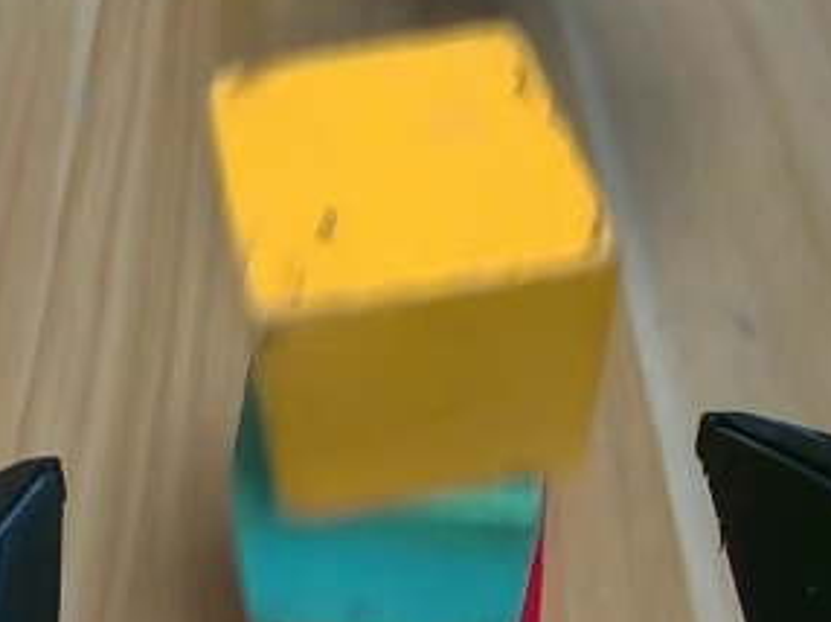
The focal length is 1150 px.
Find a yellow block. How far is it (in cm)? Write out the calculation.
Position in the image: (422, 228)
Edges: (249, 295), (610, 235)
Size in pixels = √((610 − 249)² + (295 − 235)²) = 366 px
Actual size ≈ 3.8 cm
Distance from the camera = focal length × actual size ÷ size in pixels = 1150 × 3.8 ÷ 366 = 11.9 cm
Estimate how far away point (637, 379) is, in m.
0.249
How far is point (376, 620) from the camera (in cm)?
17.0
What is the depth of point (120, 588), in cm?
22.7
